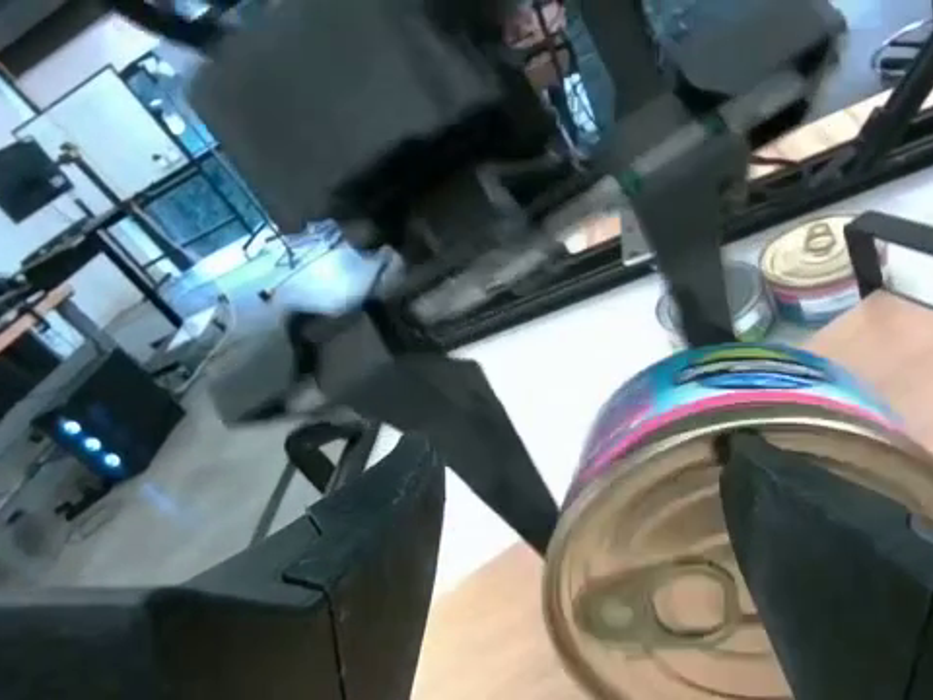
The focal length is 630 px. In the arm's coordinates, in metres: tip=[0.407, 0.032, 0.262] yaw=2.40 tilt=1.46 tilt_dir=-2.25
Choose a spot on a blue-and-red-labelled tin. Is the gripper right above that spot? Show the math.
Blue-and-red-labelled tin: at (648, 605)
Where the gripper would land: (620, 532)
Error right in the picture ≈ -0.003 m
Error up in the picture ≈ 0.000 m
Picture right, in the arm's axes = (cos(yaw), sin(yaw)) = (cos(2.40), sin(2.40)) = (-0.737, 0.675)
Picture up, in the arm's axes = (-sin(yaw), cos(yaw)) = (-0.675, -0.737)
Move = error right × picture right + error up × picture up = -0.003 × (-0.737, 0.675) + 0.000 × (-0.675, -0.737) = (0.002, -0.002) m
New position = tip + move = (0.407, 0.032) + (0.002, -0.002) = (0.409, 0.030) m
Distance to move = √(0.002² + (-0.002)²) = 0.003 m
Lined up (within 0.02 m)? 0.003 < 0.02, so yes
